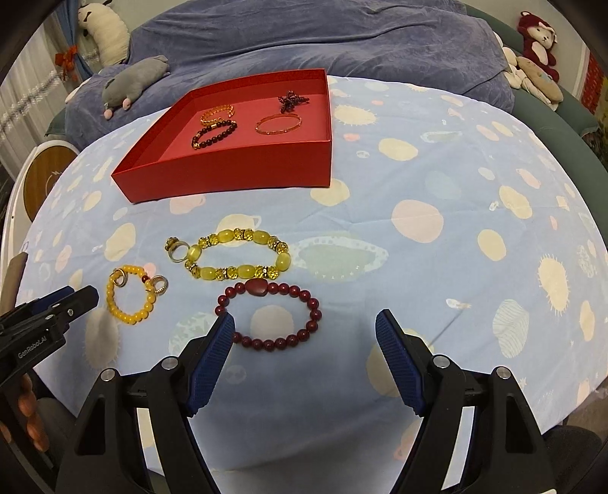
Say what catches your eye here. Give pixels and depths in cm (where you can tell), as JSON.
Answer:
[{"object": "yellow-green bracelet", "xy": [238, 254]}, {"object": "light blue spotted cloth", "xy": [436, 189], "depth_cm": 19.8}, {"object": "blue-covered sofa", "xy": [304, 41]}, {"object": "red tray", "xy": [227, 173], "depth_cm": 19.4}, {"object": "dark red bracelet", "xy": [269, 315]}, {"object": "orange bead bracelet", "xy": [127, 313]}]

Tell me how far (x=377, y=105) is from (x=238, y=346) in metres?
0.364

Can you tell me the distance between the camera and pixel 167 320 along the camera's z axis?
0.154m

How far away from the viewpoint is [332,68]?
64.3 centimetres

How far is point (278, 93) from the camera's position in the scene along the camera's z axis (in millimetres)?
322

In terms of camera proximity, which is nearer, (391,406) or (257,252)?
(391,406)

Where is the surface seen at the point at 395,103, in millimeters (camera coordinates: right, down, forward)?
(145, -243, 301)

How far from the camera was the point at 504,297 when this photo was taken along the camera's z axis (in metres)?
0.138

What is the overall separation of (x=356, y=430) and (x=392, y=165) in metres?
0.232

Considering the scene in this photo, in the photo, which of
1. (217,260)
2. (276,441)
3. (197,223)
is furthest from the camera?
(197,223)

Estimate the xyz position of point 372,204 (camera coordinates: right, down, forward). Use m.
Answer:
(0.057, -0.043, 0.193)

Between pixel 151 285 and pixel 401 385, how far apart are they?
19.1 cm

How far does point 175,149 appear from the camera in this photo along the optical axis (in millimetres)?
276

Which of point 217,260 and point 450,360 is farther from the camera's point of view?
point 217,260

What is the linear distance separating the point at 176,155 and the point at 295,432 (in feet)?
1.096

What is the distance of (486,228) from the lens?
171 millimetres

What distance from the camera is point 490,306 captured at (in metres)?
0.136

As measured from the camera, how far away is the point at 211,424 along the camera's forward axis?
0.375 feet
